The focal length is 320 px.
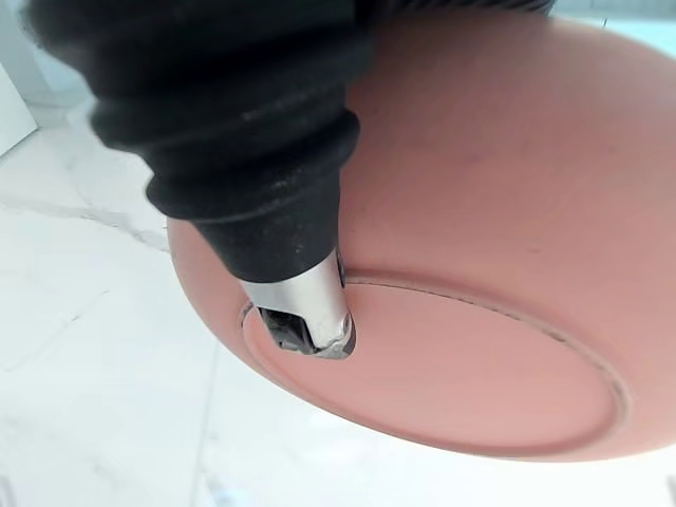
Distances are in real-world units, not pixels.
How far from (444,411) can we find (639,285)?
4.29 inches

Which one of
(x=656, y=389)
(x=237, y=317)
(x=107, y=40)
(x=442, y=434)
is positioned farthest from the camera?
(x=442, y=434)

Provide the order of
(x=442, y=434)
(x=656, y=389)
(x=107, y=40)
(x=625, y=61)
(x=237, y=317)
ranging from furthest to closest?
1. (x=442, y=434)
2. (x=237, y=317)
3. (x=656, y=389)
4. (x=625, y=61)
5. (x=107, y=40)

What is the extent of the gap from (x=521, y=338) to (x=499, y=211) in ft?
0.140

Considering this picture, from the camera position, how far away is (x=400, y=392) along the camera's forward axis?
0.506 feet

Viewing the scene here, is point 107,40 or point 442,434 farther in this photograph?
point 442,434

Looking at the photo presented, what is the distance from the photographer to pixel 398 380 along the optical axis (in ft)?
0.470

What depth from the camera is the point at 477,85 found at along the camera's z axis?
2.71 inches

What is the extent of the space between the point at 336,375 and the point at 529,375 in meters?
0.084

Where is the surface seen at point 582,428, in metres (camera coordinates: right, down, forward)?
(0.101, 0.065, 0.127)

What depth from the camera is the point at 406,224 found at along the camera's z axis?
0.257 feet

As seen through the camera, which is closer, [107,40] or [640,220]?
[107,40]

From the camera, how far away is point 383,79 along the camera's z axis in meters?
0.073

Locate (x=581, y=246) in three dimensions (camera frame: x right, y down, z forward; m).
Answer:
(0.057, -0.004, 0.072)

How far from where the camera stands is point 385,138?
7.4 cm

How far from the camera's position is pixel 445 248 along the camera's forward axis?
0.078 meters

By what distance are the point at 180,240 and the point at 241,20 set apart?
0.089 meters

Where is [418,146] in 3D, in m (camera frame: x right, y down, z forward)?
(0.020, -0.027, 0.073)

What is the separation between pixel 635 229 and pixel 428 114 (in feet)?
0.170

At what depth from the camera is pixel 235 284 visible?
0.378 feet

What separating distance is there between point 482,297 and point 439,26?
2.42 inches

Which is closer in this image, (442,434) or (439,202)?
(439,202)

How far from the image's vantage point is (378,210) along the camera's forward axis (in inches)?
3.11
